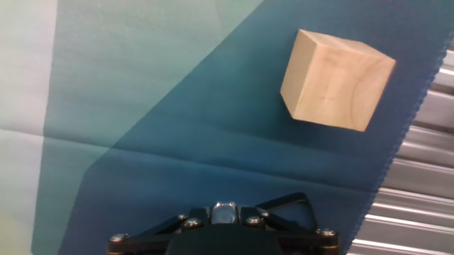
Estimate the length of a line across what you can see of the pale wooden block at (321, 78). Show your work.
Actual size ≈ 8.1 cm
Endpoints: (286, 68), (380, 96)
Apparent size = √((380 - 286)² + (96 - 68)²) = 98 px
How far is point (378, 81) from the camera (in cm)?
23.5
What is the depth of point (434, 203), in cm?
36.3
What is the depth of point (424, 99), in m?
0.31
